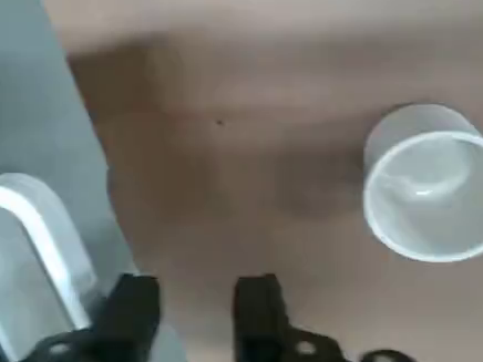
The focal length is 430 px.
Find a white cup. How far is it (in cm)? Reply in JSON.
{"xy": [444, 190], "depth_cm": 35.2}
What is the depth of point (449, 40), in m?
0.32
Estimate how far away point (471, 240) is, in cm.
28.8
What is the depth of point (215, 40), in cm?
36.0
